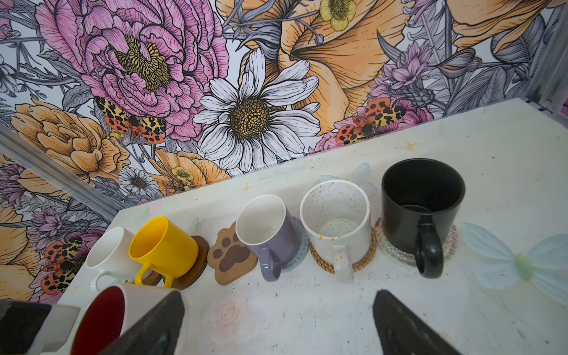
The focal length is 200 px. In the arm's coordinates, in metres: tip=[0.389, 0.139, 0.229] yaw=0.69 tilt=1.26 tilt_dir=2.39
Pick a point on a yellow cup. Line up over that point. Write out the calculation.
Yellow cup: pixel (163, 245)
Where the gripper would land: below the image
Error right in the image ≈ -0.261 m
Error up in the image ≈ 0.145 m
Image right, in the arm's axes = (cos(yaw), sin(yaw)) = (cos(0.69), sin(0.69)) = (0.771, 0.637)
Image up, in the arm's axes = (-sin(yaw), cos(yaw)) = (-0.637, 0.771)
Move = error right × image right + error up × image up = -0.261 × (0.771, 0.637) + 0.145 × (-0.637, 0.771) = (-0.294, -0.054) m
New position = tip + move = (0.389, 0.139) + (-0.294, -0.054) = (0.095, 0.085) m
Distance to move = √((-0.294)² + (-0.054)²) = 0.299 m
Lined up before the move (within 0.02 m)? 0.299 ≥ 0.02, so no
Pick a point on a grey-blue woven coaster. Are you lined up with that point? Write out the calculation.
Grey-blue woven coaster: pixel (299, 249)
Where the gripper would land: below the image
Error right in the image ≈ -0.043 m
Error up in the image ≈ 0.141 m
Image right, in the arm's axes = (cos(yaw), sin(yaw)) = (cos(0.69), sin(0.69)) = (0.771, 0.637)
Image up, in the arm's axes = (-sin(yaw), cos(yaw)) = (-0.637, 0.771)
Move = error right × image right + error up × image up = -0.043 × (0.771, 0.637) + 0.141 × (-0.637, 0.771) = (-0.123, 0.081) m
New position = tip + move = (0.389, 0.139) + (-0.123, 0.081) = (0.266, 0.220) m
Distance to move = √((-0.123)² + 0.081²) = 0.147 m
Lined up (within 0.02 m)? 0.147 ≥ 0.02, so no
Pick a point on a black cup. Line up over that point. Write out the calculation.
Black cup: pixel (424, 196)
Where the gripper would land: below the image
Error right in the image ≈ 0.153 m
Error up in the image ≈ 0.151 m
Image right, in the arm's axes = (cos(yaw), sin(yaw)) = (cos(0.69), sin(0.69)) = (0.771, 0.637)
Image up, in the arm's axes = (-sin(yaw), cos(yaw)) = (-0.637, 0.771)
Move = error right × image right + error up × image up = 0.153 × (0.771, 0.637) + 0.151 × (-0.637, 0.771) = (0.022, 0.214) m
New position = tip + move = (0.389, 0.139) + (0.022, 0.214) = (0.411, 0.353) m
Distance to move = √(0.022² + 0.214²) = 0.215 m
Lined up before the move (within 0.02 m)? 0.215 ≥ 0.02, so no
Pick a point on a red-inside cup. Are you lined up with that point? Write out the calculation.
Red-inside cup: pixel (104, 316)
Where the gripper would land: below the image
Error right in the image ≈ -0.237 m
Error up in the image ≈ 0.031 m
Image right, in the arm's axes = (cos(yaw), sin(yaw)) = (cos(0.69), sin(0.69)) = (0.771, 0.637)
Image up, in the arm's axes = (-sin(yaw), cos(yaw)) = (-0.637, 0.771)
Move = error right × image right + error up × image up = -0.237 × (0.771, 0.637) + 0.031 × (-0.637, 0.771) = (-0.202, -0.127) m
New position = tip + move = (0.389, 0.139) + (-0.202, -0.127) = (0.187, 0.012) m
Distance to move = √((-0.202)² + (-0.127)²) = 0.239 m
Lined up (within 0.02 m)? 0.239 ≥ 0.02, so no
